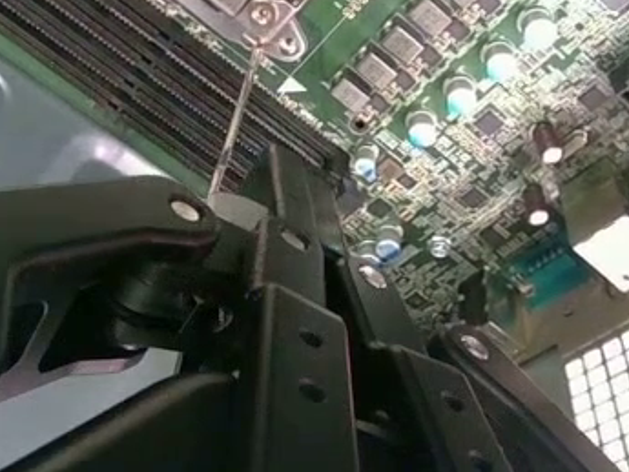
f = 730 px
> Report the depth value at the spot at 287,276.
around 11.1 cm
> The spot at 139,425 is how far from the spot at 287,276?
around 4.0 cm
> What's the z-distance of the spot at 139,425 from the camera?
around 7.7 cm
> Along the viewing direction, how far away is the spot at 338,332?
around 10.1 cm
> What's the camera depth reading for the spot at 378,321?
around 11.7 cm
> The spot at 338,332 from the spot at 620,379, distance?
around 13.1 cm
> How much further away from here is the spot at 620,379 than the spot at 237,225?
around 7.5 cm
> So how far is the spot at 431,250 from the spot at 237,225?
around 13.1 cm
